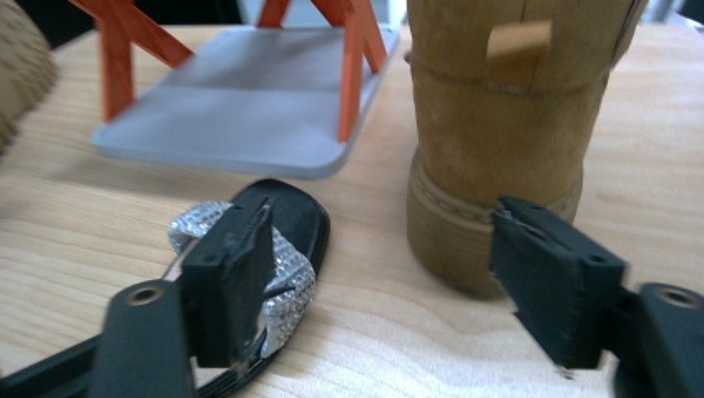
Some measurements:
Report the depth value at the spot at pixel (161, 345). about 5.2 centimetres
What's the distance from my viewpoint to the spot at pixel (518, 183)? about 14.9 centimetres
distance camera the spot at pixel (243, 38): about 44.7 centimetres
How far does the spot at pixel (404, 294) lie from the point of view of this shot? about 19.1 centimetres
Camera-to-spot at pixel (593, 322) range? about 6.8 centimetres
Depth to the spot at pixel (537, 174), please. about 14.7 centimetres
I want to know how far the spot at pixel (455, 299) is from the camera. about 18.6 centimetres
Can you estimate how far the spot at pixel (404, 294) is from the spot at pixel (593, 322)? about 12.7 centimetres
